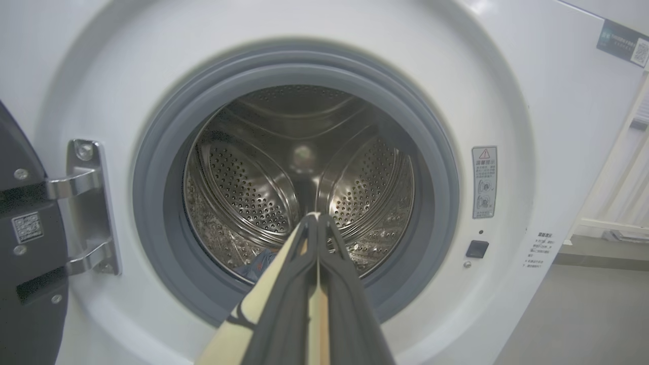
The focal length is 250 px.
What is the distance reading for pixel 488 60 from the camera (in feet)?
0.654

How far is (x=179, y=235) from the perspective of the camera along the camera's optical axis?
0.254 metres

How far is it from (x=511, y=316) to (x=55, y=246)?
45.5 centimetres

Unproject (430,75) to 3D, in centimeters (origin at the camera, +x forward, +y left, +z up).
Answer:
(20.4, -8.7, 8.5)

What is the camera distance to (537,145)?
0.221m

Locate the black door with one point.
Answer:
(20, 253)

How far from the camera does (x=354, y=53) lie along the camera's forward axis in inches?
7.74

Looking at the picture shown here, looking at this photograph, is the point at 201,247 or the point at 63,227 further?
the point at 201,247

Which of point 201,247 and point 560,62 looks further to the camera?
point 201,247

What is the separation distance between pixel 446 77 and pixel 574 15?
115 millimetres

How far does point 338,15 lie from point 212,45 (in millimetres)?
96

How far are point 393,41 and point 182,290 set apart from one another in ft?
0.972

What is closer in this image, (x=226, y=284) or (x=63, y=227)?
(x=63, y=227)

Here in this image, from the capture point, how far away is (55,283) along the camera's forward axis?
186mm

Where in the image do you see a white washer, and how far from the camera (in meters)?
[507,102], 0.213 meters

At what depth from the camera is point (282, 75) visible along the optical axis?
0.193m

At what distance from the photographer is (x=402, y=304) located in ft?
0.931

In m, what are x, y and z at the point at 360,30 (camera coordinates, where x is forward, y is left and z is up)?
(0.189, -0.028, 0.114)

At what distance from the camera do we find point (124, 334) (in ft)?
0.807
